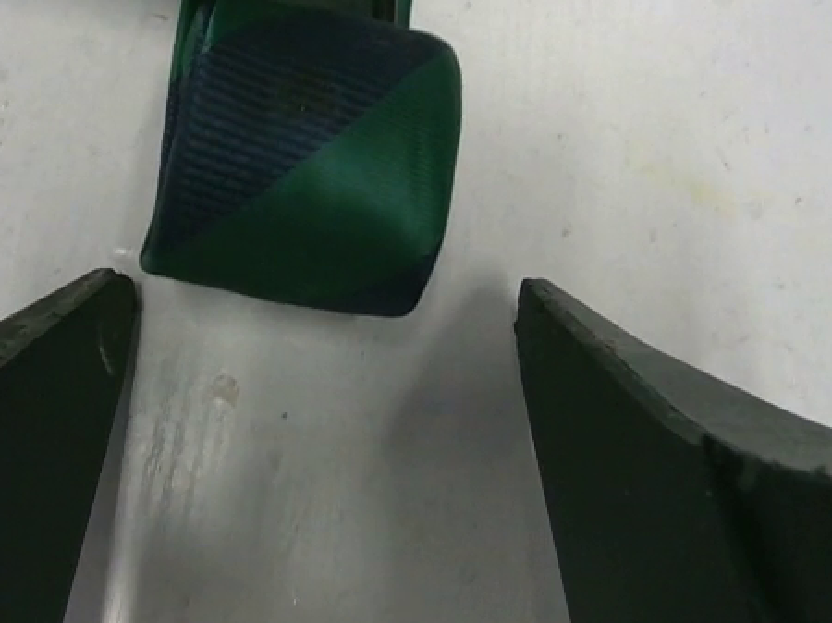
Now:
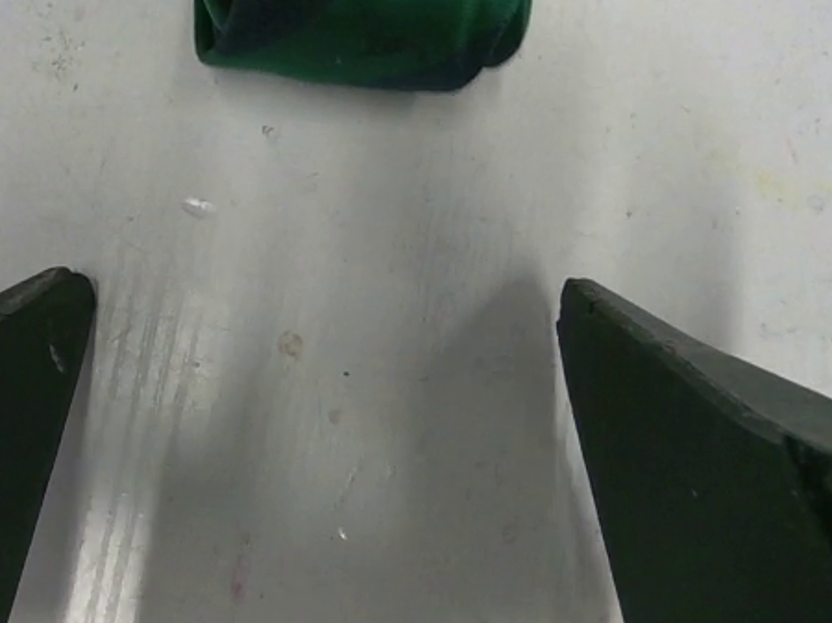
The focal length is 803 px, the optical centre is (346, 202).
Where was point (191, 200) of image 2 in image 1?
[118, 249]
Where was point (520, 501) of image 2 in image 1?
[476, 538]
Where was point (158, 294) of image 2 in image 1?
hidden
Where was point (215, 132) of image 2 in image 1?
[140, 180]
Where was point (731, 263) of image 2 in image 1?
[673, 275]
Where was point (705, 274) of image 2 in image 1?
[648, 288]
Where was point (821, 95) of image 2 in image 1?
[747, 104]
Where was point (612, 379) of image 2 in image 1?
on the gripper
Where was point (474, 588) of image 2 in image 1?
out of view
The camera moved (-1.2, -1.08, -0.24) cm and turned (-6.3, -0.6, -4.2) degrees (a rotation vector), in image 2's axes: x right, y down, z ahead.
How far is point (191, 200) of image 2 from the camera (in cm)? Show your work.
In image 1: (118, 249)
Lens distortion: small
With the camera's turn undone = (118, 249) rotated by (6.3, 0.6, 4.2) degrees = (127, 144)
Parallax in x = 127 − 191 = -64 px
Pixels from centre = 127 − 346 = -219 px
Depth = (focal length × move right − pixels from centre × move ahead) / parallax = (803 × (-1.2) − (-219) × (-0.24)) / (-64) = (-963.6 − 52.56) / (-64) = -1016.16 / (-64) = 15.9 cm
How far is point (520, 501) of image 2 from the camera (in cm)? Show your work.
In image 1: (476, 538)
Lens distortion: small
With the camera's turn undone = (476, 538) rotated by (6.3, 0.6, 4.2) degrees = (459, 447)
Parallax in x = 459 − 520 = -61 px
Pixels from centre = 459 − 346 = 113 px
Depth = (focal length × move right − pixels from centre × move ahead) / parallax = (803 × (-1.2) − 113 × (-0.24)) / (-61) = (-963.6 − (-27.12)) / (-61) = -936.48 / (-61) = 15.4 cm
